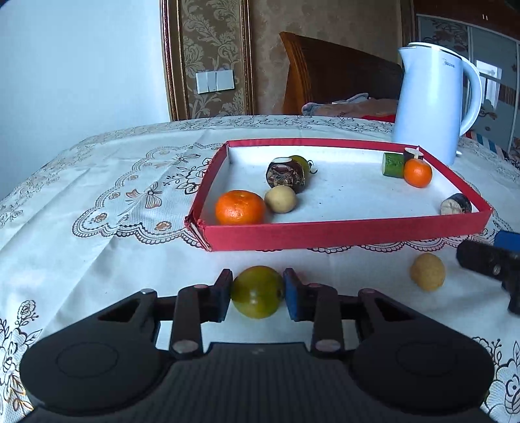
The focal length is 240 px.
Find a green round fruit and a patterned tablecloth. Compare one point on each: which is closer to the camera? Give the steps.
Green round fruit: at (257, 294), depth: about 13.2 cm
Patterned tablecloth: at (114, 195), depth: about 30.2 cm
Compare the depths: 13.2 < 30.2
Answer: green round fruit
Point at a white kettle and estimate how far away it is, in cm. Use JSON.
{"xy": [435, 104], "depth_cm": 32.7}
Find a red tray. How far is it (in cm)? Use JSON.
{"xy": [344, 231], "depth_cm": 19.0}
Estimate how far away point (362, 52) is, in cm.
142.8
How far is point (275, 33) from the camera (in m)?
1.020
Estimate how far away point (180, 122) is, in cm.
64.3
